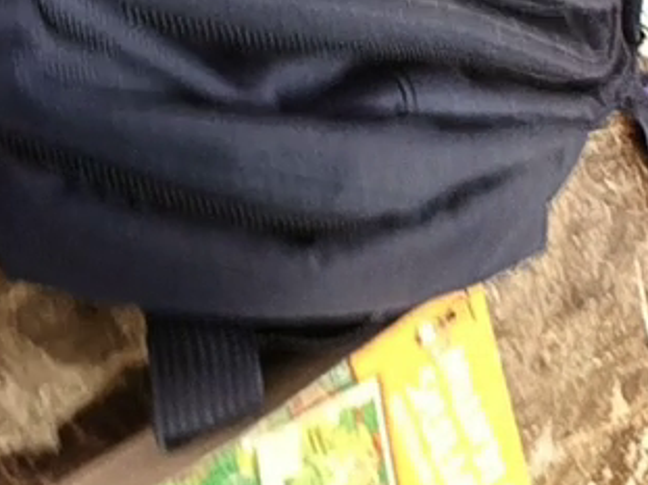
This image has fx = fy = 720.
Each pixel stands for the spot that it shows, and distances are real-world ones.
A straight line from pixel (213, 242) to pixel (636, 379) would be 23.9 centimetres long.
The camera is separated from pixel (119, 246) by 12.7 centimetres.
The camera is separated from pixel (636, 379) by 29.6 centimetres.
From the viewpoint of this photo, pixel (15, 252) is 13.4 centimetres away.
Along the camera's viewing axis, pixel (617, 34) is 21.4 centimetres out.
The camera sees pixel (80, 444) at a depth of 16.4 centimetres.
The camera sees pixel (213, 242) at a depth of 12.8 centimetres.
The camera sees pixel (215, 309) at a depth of 14.2 centimetres.
